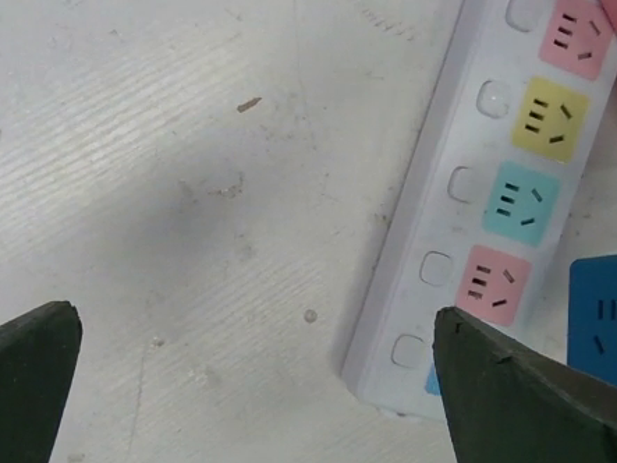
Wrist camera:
From where the picture was taken, the spot at (152, 416) is about 29.6 cm away.
The camera sees the spot at (166, 310) at a depth of 29.2 cm.
The estimated depth of the spot at (568, 102) from the camera is 29.6 cm.
Of the spot at (528, 458) and the spot at (152, 313), the one in front from the camera's view is the spot at (528, 458).
The distance from the camera to the spot at (131, 433) is 29.4 cm.
The vector from the spot at (131, 433) to the spot at (568, 102) has a length of 26.8 cm.
